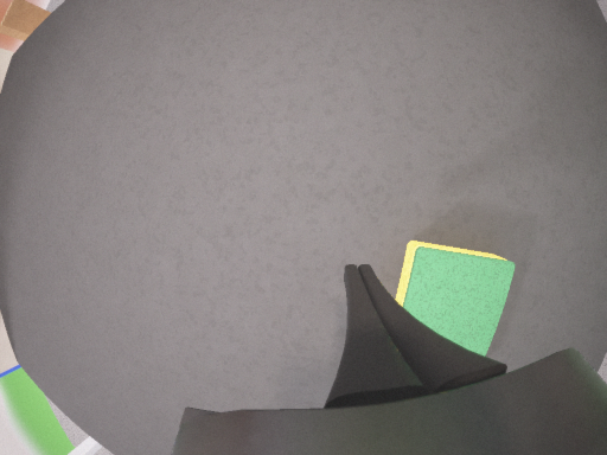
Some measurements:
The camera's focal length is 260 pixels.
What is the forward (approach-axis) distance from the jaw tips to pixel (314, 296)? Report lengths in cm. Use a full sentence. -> Only counting the approach direction, pixel (314, 296) is forward of the fingertip plane by 3.8 cm.
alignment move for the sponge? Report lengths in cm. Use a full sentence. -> The end effector points straight at the sponge after shifting 5.8 cm right and 1.7 cm down.
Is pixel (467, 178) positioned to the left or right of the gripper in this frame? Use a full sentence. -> To bring the tool in line with pixel (467, 178), nudge it right.
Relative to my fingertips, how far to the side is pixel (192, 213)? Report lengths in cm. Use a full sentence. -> To be in line with pixel (192, 213), the fingertips should slide 10.1 cm left.
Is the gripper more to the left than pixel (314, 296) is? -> No.
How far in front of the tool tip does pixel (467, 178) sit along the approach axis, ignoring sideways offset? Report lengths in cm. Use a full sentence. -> The fingertips would draw even with pixel (467, 178) after a forward move of 4.0 cm.
